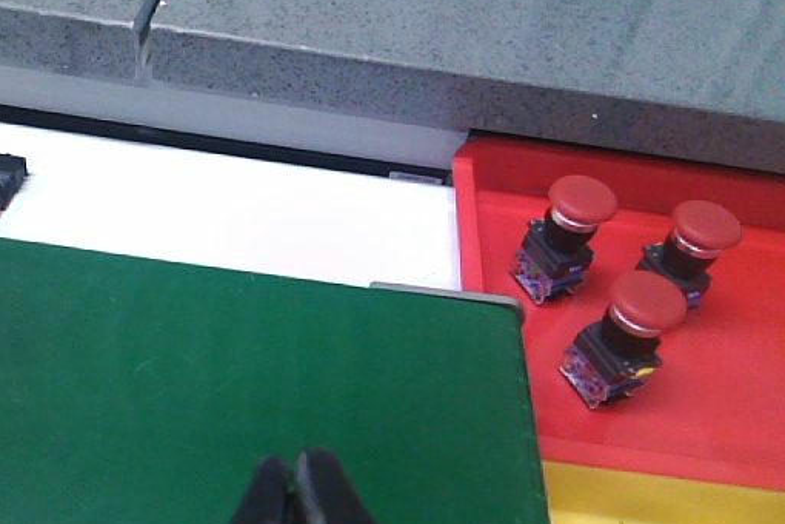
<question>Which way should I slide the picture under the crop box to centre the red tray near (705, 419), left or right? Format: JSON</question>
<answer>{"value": "left"}</answer>
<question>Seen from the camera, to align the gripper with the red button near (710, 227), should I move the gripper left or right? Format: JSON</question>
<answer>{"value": "right"}</answer>
